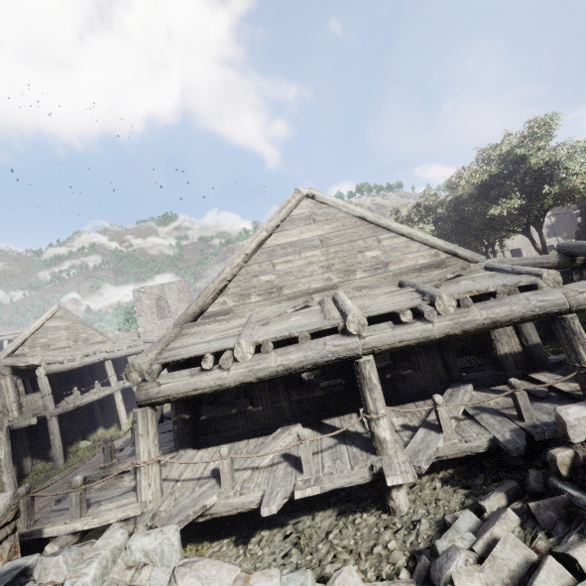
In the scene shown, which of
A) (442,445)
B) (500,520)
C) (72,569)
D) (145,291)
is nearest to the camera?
(72,569)

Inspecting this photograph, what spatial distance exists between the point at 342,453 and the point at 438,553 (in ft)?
7.50

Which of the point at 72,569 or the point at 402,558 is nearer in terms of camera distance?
the point at 72,569

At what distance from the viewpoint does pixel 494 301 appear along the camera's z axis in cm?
628

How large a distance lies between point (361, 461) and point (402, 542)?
4.16 ft

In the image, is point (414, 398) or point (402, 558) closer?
point (402, 558)

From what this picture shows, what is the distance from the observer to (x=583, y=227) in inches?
799

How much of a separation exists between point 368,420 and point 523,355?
5.04 metres

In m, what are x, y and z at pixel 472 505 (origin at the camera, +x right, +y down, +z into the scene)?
(2.97, 3.50, 5.25)

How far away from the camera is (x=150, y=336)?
37428mm

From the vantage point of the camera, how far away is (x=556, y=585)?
3278mm

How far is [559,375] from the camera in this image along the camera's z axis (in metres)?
7.32

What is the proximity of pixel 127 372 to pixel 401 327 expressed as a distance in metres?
5.50

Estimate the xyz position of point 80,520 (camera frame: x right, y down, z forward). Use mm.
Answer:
(-3898, 4172, 6084)

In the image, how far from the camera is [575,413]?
418cm

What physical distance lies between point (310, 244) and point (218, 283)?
2.77 meters

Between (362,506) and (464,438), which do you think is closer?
(464,438)

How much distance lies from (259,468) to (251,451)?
1.93ft

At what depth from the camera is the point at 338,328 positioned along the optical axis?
6.24 meters

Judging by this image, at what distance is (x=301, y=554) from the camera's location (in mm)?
5805

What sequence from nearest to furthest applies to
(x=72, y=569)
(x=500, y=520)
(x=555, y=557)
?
(x=555, y=557), (x=72, y=569), (x=500, y=520)

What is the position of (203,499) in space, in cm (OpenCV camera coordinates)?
(-159, 369, 585)

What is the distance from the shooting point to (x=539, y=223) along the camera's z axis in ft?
56.6
